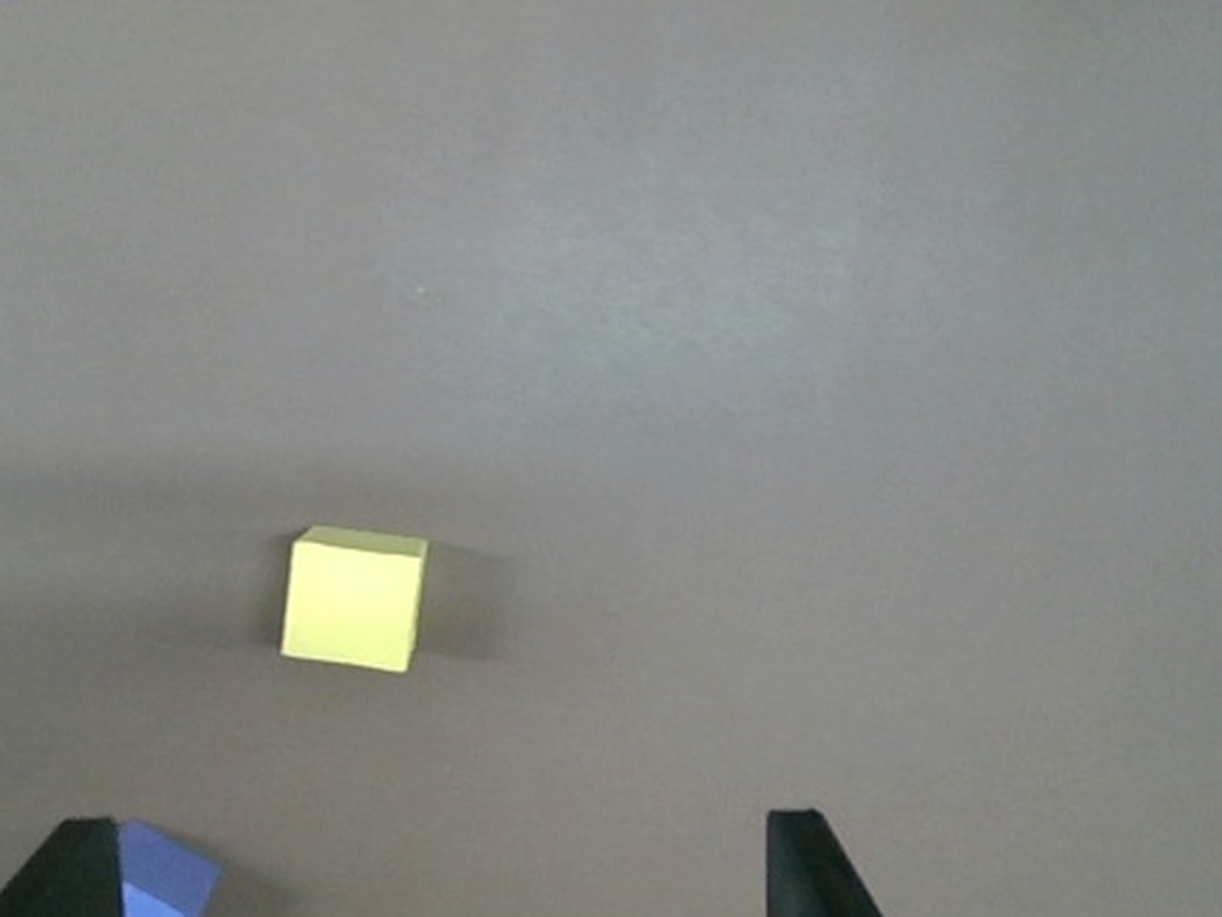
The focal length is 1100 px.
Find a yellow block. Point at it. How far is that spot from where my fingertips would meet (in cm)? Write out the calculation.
Where the fingertips would meet: at (446, 827), depth ~ 16.4 cm
Yellow block: at (357, 581), depth ~ 55.1 cm
Forward = object depth - fingertip depth = 55.1 - 16.4 = 38.7 cm
Right of the fingertips ~ -7.0 cm
Down from the fingertips ~ 1.7 cm
Total distance = sqrt(forward**2 + right**2 + down**2) = sqrt(38.7**2 + (-7.0)**2 + 1.7**2) = 39.4 cm
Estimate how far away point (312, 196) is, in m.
0.596
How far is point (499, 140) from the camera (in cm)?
59.6
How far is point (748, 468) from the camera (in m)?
0.611
